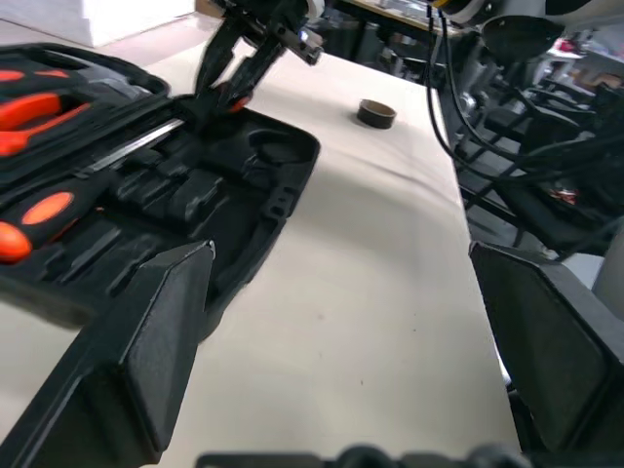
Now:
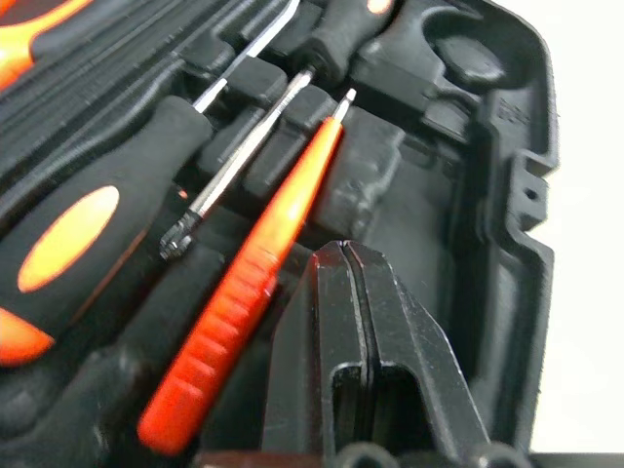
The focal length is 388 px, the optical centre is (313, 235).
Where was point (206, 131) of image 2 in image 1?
[115, 177]
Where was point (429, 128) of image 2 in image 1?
[247, 181]
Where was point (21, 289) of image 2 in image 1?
[16, 222]
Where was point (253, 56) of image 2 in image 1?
[146, 147]
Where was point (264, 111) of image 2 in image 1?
[148, 170]
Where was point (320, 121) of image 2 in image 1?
[177, 174]
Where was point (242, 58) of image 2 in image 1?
[140, 149]
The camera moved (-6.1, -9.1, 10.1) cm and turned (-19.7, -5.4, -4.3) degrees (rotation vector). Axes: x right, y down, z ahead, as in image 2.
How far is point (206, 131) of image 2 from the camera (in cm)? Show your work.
In image 1: (115, 177)
Lens distortion: small
With the camera's turn undone = (115, 177) rotated by (19.7, 5.4, 4.3) degrees = (148, 18)
Parallax in y = 18 - 131 = -113 px
Pixels from centre = 18 - 235 = -217 px
Depth = (focal length * move down - pixels from centre * move ahead) / parallax = (388 * (-9.1) - (-217) * 10.1) / (-113) = (-3530.8 - (-2191.7)) / (-113) = -1339.1 / (-113) = 11.9 cm
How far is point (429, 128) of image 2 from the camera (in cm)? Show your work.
In image 1: (247, 181)
Lens distortion: small
With the camera's turn undone = (247, 181) rotated by (19.7, 5.4, 4.3) degrees = (289, 29)
Parallax in x = 289 - 429 = -140 px
Pixels from centre = 289 - 313 = -24 px
Depth = (focal length * move right - pixels from centre * move ahead) / parallax = (388 * (-6.1) - (-24) * 10.1) / (-140) = (-2366.8 - (-242.4)) / (-140) = -2124.4 / (-140) = 15.2 cm
